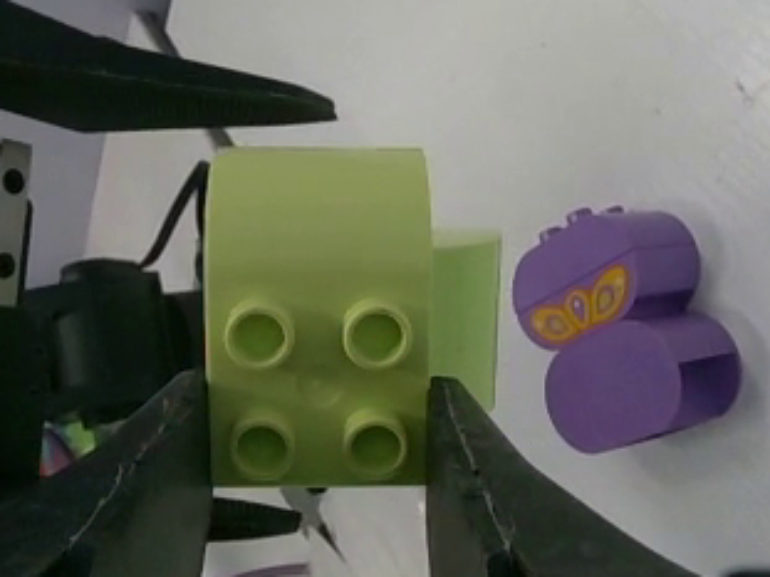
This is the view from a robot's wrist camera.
(1) Which one is closer to the lens, the purple lego near 637,380 or the pale yellow-green lego near 323,293, in this image?
Solution: The pale yellow-green lego
(2) What would the purple lego near 637,380 measure tip to tip, in cm?
Solution: 6.6 centimeters
(3) Planning a pinch grasp: is the purple lego near 637,380 narrower than the 7.9 centimeters finger gap?
Solution: Yes
(4) What's the straight distance from the pale yellow-green lego near 323,293 over to the purple lego near 637,380, in cm?
Solution: 20.6 centimeters
